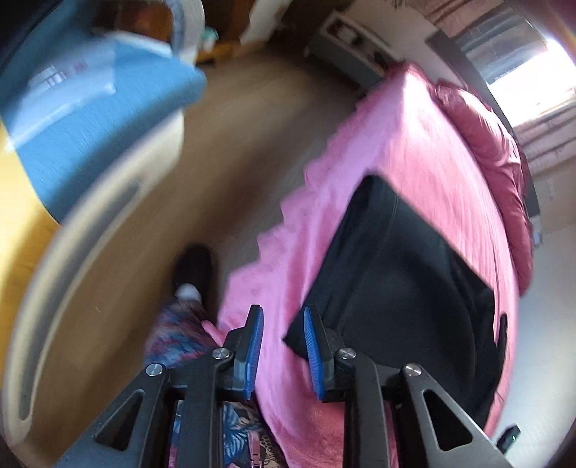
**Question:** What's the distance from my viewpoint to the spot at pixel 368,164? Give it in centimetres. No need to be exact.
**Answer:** Depth: 31 centimetres.

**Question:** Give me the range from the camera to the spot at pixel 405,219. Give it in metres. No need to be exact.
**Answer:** 0.20 metres, roughly.

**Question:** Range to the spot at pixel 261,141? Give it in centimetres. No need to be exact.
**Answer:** Depth: 73 centimetres.

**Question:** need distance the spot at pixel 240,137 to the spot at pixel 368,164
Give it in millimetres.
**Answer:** roughly 549 millimetres

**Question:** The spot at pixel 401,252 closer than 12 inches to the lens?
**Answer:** Yes

